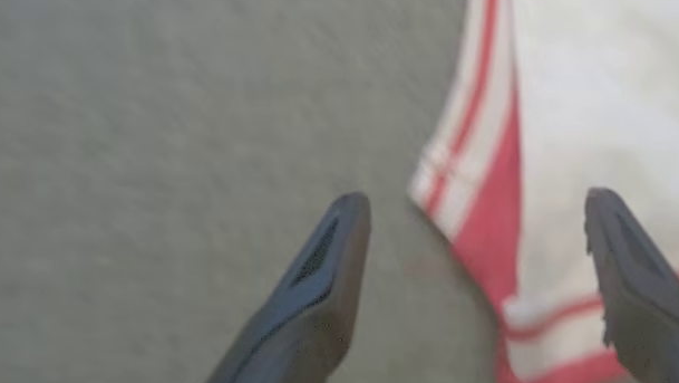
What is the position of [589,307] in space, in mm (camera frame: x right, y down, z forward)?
(60, 29, 124)

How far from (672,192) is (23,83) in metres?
0.157

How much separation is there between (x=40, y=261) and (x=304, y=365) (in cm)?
8.6

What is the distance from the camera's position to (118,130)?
0.140m

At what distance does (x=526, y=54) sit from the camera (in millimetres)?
133

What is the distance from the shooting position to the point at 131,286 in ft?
0.445

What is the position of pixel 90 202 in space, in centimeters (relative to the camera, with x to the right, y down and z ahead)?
(-5.4, 0.2, 13.8)

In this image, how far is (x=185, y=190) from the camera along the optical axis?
0.138m

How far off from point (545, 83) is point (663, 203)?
4.3cm

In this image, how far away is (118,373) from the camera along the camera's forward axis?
0.440 ft

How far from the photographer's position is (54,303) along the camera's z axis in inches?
5.34

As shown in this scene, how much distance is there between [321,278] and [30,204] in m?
0.085

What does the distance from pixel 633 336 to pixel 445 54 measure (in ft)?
0.295

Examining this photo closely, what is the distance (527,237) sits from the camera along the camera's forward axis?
0.125 metres

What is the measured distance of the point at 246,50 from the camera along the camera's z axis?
14.2cm

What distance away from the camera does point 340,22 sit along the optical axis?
0.468 ft

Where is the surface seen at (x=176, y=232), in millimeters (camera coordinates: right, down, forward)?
(-36, 9, 137)
